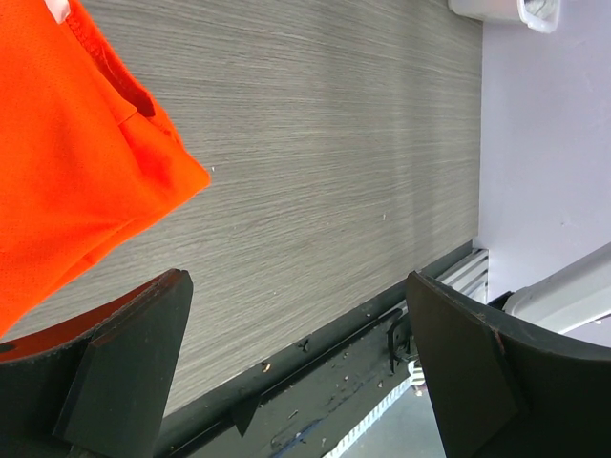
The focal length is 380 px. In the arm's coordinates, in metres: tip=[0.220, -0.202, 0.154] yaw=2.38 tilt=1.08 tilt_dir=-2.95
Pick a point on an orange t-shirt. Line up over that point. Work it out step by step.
Orange t-shirt: pixel (98, 166)
Going straight down, the gripper lands at: (140, 247)
Offset right in the image ~ -0.041 m
Offset up in the image ~ 0.046 m
Image right, in the arm's axes = (cos(yaw), sin(yaw)) = (cos(2.38), sin(2.38)) = (-0.724, 0.690)
Image up, in the arm's axes = (-sin(yaw), cos(yaw)) = (-0.690, -0.724)
Move = offset right * image right + offset up * image up = -0.041 * (-0.724, 0.690) + 0.046 * (-0.690, -0.724) = (-0.002, -0.062) m
Goal = tip + move = (0.220, -0.202) + (-0.002, -0.062) = (0.218, -0.264) m
Length of the move = sqrt((-0.002)**2 + (-0.062)**2) = 0.062 m
Lined up before moving (within 0.02 m)? 0.062 >= 0.02, so no
